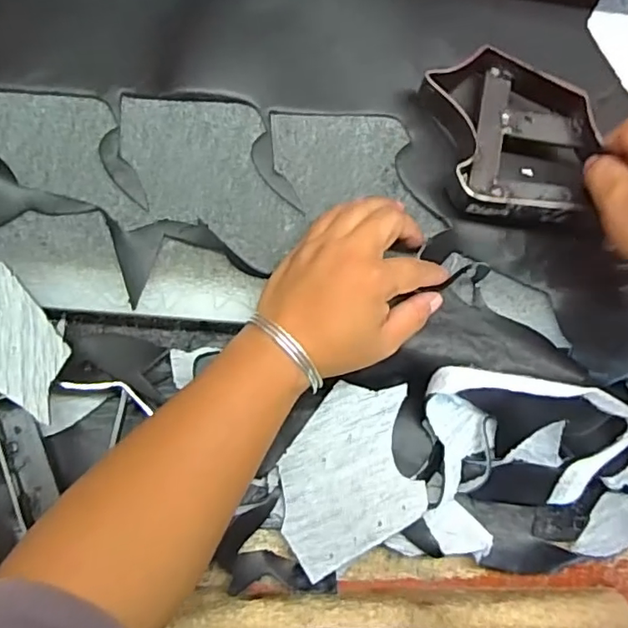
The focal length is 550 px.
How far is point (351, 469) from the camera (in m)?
0.382
